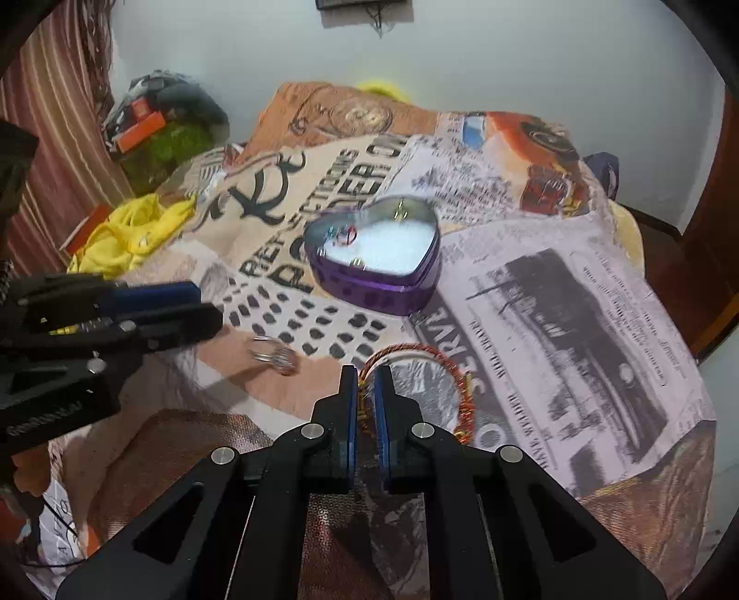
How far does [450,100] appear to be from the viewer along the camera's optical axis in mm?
1025

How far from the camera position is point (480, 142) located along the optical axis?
48.7 centimetres

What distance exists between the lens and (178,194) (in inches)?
32.26

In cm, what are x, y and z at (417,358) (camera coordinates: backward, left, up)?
(-15.3, -3.2, -2.9)

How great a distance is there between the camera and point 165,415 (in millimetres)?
119

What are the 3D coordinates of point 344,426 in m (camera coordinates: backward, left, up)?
(-0.080, 0.005, -0.036)

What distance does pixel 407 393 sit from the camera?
5.61 inches

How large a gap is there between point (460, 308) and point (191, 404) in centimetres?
17.1

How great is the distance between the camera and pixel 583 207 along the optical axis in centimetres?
26.9

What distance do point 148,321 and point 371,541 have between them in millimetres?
133

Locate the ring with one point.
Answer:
(275, 358)

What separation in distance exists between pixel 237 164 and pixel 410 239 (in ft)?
1.675

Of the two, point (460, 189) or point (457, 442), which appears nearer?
point (457, 442)

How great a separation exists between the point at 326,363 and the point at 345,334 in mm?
23

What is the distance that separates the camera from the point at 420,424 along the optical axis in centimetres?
7.7

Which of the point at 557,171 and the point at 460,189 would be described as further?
the point at 557,171

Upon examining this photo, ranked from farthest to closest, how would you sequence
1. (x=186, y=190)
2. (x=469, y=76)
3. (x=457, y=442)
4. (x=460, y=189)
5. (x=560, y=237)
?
(x=469, y=76)
(x=186, y=190)
(x=460, y=189)
(x=560, y=237)
(x=457, y=442)

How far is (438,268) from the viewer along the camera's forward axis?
0.610 ft

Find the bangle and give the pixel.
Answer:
(416, 383)
